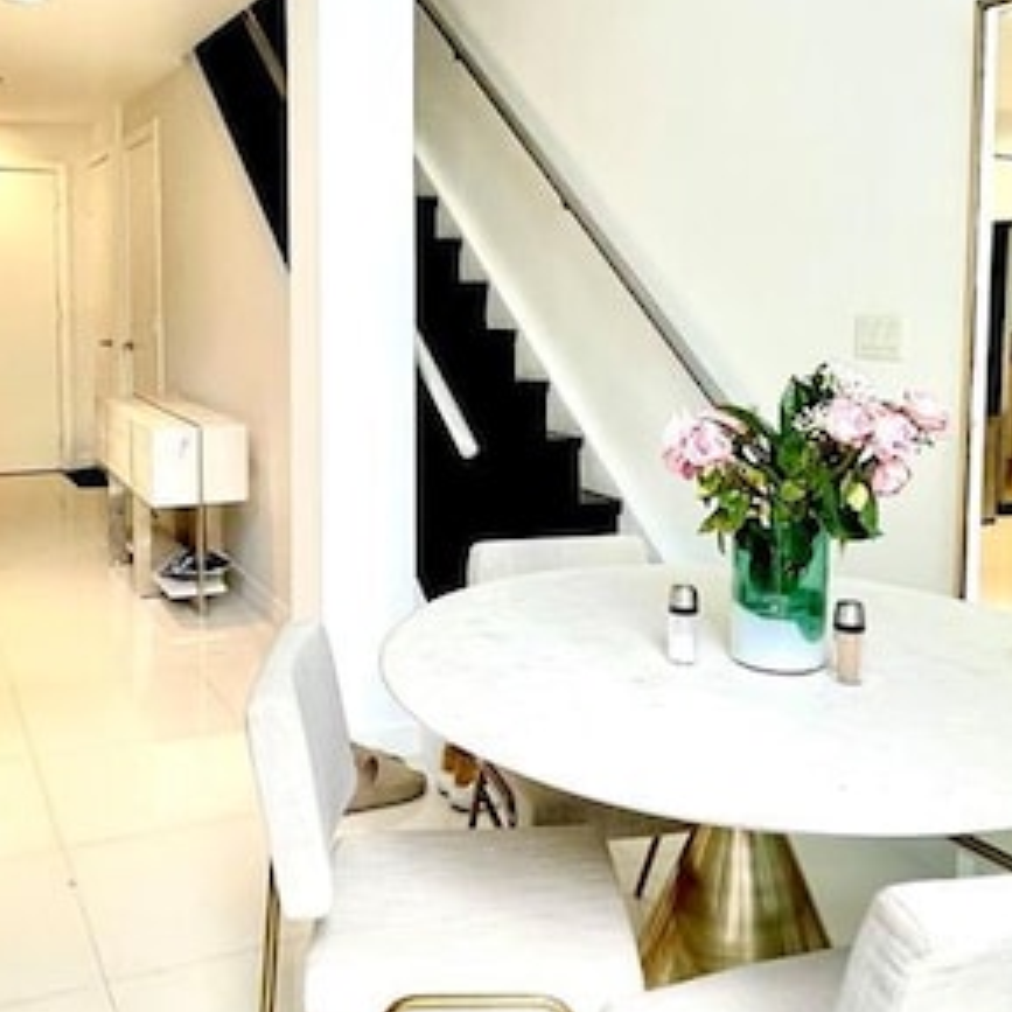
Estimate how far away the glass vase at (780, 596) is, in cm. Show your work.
Edge pixels: (773, 542), (773, 676)
True size ≈ 21.2 cm
Apparent size = 676 - 542 = 134 px
Focal length ≈ 1210 px
Depth = focal length × true size / apparent size = 1210 × 21.2 / 134 = 191.4 cm
